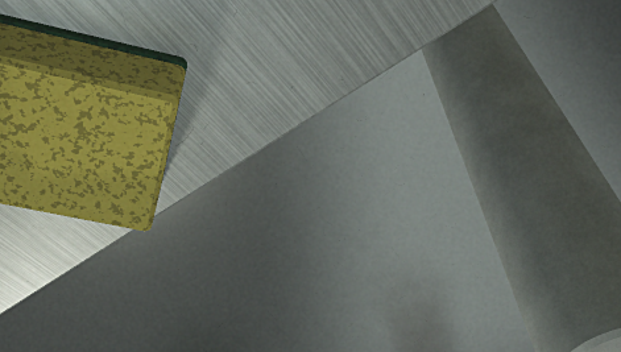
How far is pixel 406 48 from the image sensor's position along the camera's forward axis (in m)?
0.264

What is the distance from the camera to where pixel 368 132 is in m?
1.116

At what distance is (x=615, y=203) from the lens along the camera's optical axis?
1.430ft

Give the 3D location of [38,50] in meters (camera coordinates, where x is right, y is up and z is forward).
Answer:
(-0.100, 0.046, 0.235)

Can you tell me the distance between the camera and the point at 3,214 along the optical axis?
31.2 centimetres

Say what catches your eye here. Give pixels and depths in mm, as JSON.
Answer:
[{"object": "sponge", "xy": [20, 111], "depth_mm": 238}]

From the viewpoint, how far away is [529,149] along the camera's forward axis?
0.477m

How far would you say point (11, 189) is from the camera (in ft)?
0.857

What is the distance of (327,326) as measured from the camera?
1436 mm

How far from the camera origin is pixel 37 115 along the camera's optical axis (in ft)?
0.786
